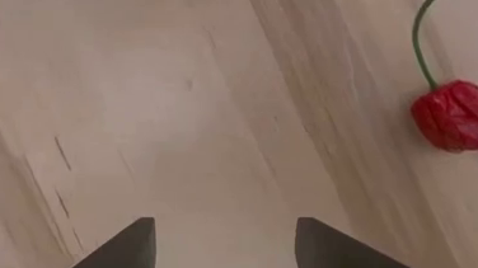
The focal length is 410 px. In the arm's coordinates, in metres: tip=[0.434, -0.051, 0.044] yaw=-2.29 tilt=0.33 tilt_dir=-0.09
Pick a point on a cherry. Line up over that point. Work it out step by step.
Cherry: at (457, 116)
Spot straight below the gripper: (246, 196)
Error right in the picture ≈ 0.069 m
Error up in the picture ≈ 0.031 m
Picture right, in the arm's axes = (cos(yaw), sin(yaw)) = (cos(-2.29), sin(-2.29)) = (-0.659, -0.752)
Picture up, in the arm's axes = (-sin(yaw), cos(yaw)) = (0.752, -0.659)
Move = error right × picture right + error up × picture up = 0.069 × (-0.659, -0.752) + 0.031 × (0.752, -0.659) = (-0.022, -0.072) m
New position = tip + move = (0.434, -0.051) + (-0.022, -0.072) = (0.412, -0.123) m
Length of the move = √((-0.022)² + (-0.072)²) = 0.075 m
Lined up before moving (within 0.02 m)? 0.075 ≥ 0.02, so no
